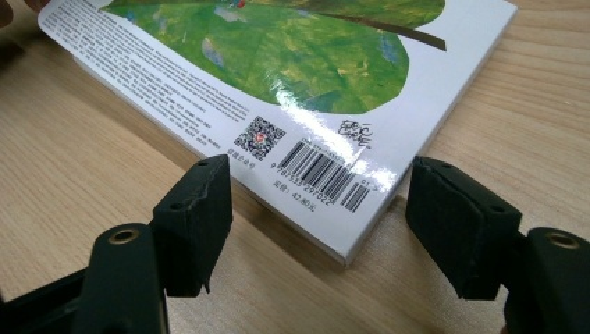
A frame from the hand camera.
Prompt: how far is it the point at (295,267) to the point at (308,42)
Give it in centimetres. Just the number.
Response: 8.2

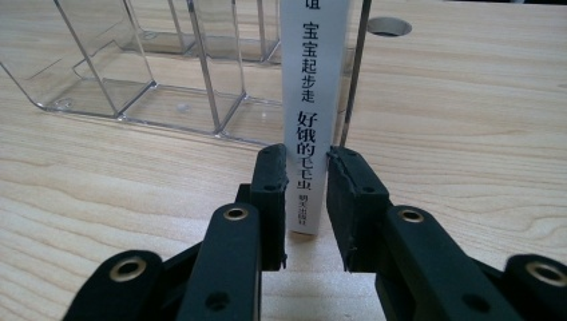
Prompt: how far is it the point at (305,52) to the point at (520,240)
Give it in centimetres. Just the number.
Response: 14.3

